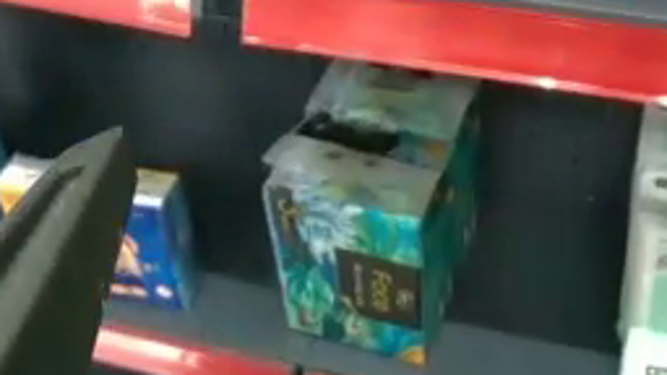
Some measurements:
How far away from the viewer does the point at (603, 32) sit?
17.8 in
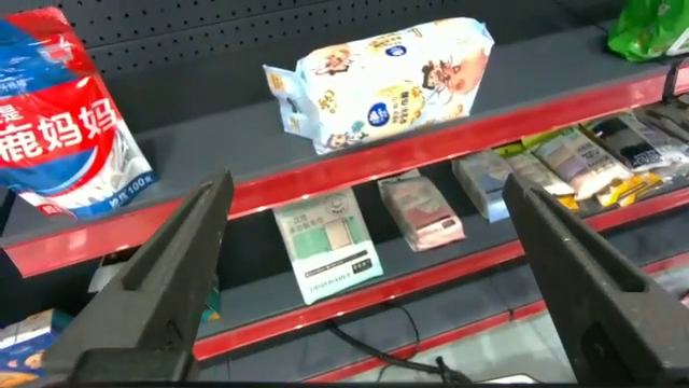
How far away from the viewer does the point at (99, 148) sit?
14.0 in
